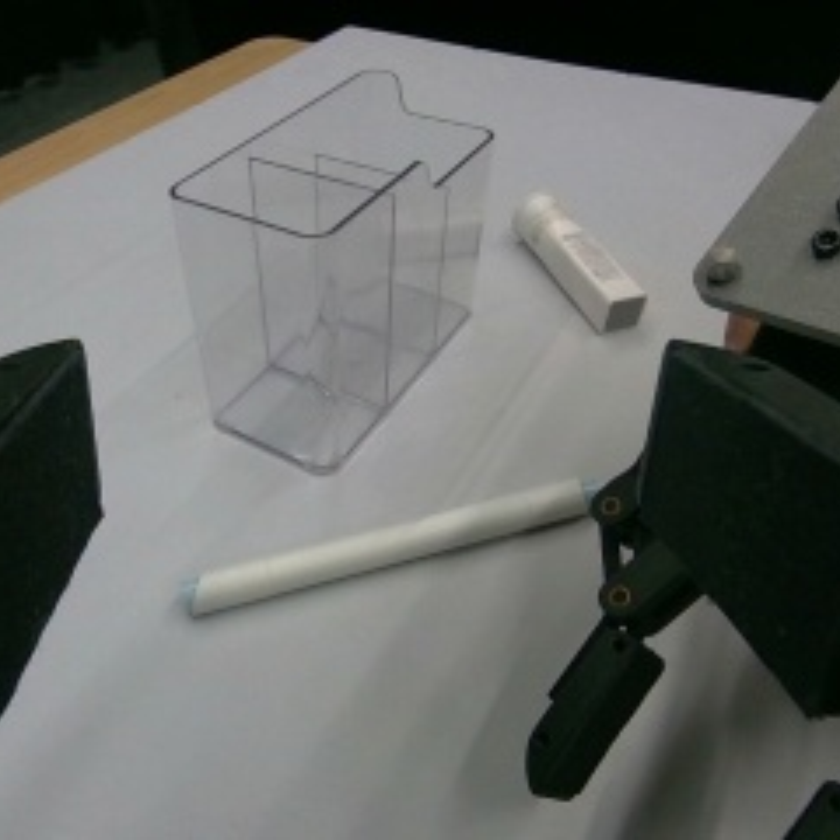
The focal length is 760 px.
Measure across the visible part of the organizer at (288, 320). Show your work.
Real span: about 14.6 cm
Edge pixels: (207, 383), (437, 119)
Span in the image = sqrt((437 - 207)^2 + (383 - 119)^2) = 350 px
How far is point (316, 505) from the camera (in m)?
0.281
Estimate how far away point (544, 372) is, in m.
0.329
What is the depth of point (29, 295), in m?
0.387
